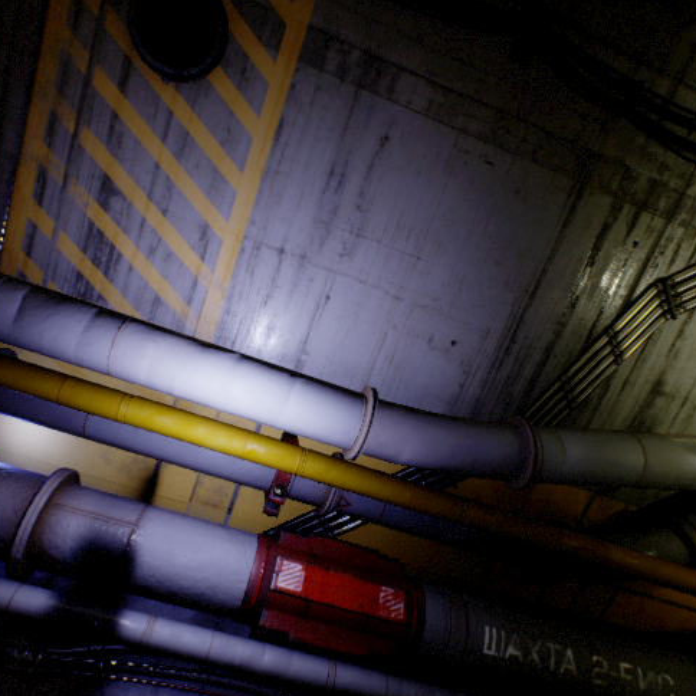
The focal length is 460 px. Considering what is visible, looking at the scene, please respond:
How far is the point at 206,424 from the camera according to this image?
3697 mm

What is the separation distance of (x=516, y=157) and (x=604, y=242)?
4.11 ft

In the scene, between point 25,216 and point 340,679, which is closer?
point 340,679

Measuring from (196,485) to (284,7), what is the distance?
462 cm

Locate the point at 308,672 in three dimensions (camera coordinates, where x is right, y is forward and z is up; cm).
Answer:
(-32, 353, -262)

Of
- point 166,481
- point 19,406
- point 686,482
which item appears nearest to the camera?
point 19,406

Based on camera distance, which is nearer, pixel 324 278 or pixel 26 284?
pixel 26 284

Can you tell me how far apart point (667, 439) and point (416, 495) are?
2271 millimetres

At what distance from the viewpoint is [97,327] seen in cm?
333

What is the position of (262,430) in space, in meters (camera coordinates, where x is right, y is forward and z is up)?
(-0.92, 4.84, -0.89)

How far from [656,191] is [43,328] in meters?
5.63

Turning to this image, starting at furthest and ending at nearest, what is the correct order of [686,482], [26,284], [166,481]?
1. [166,481]
2. [686,482]
3. [26,284]

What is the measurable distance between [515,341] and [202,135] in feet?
12.0

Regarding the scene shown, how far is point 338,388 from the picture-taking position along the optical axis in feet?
12.4

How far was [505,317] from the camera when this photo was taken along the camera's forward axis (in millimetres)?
4884

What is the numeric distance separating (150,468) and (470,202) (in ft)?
14.0

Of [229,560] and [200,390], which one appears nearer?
[200,390]

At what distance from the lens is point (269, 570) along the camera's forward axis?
3.87 m

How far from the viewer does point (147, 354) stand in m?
3.37

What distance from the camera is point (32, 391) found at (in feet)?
11.4

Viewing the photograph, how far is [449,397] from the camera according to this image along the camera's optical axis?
499cm

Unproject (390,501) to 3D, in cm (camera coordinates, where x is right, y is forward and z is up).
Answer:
(37, 396, -135)

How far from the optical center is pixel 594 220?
479 cm
